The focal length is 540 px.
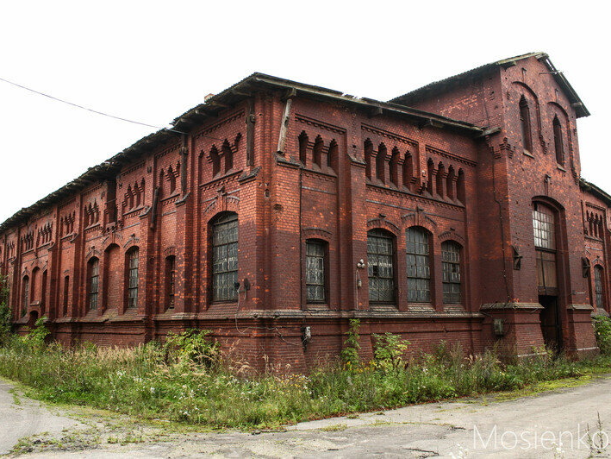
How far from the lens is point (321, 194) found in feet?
46.6

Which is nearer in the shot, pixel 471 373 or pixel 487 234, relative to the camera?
pixel 471 373

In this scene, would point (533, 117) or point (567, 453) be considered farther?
point (533, 117)

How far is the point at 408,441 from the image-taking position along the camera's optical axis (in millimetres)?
8019

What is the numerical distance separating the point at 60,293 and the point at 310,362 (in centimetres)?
1600

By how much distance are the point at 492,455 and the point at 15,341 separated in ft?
77.9

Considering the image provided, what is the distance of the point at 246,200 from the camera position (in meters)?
13.4

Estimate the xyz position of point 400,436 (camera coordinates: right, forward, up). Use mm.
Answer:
(1452, 8346, -3176)

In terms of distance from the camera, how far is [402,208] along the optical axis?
1630 centimetres

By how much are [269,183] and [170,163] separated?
17.8 feet

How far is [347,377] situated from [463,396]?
295 cm

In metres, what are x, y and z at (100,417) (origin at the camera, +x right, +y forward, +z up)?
(-3.85, 10.15, -3.52)

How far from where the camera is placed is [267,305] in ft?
41.7

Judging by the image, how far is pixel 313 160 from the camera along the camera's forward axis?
14.5 m

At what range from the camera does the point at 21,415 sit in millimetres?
10342

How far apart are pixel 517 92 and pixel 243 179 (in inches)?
430

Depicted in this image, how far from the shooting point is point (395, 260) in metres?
15.9

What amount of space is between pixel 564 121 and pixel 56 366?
19787 millimetres

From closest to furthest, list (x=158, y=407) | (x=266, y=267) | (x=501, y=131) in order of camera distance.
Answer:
(x=158, y=407) → (x=266, y=267) → (x=501, y=131)

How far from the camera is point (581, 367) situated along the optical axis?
17.8 meters

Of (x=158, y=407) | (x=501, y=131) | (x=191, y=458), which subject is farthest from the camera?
(x=501, y=131)

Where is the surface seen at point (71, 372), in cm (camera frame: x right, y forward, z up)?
(-590, 1360, -359)

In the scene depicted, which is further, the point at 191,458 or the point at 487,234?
the point at 487,234
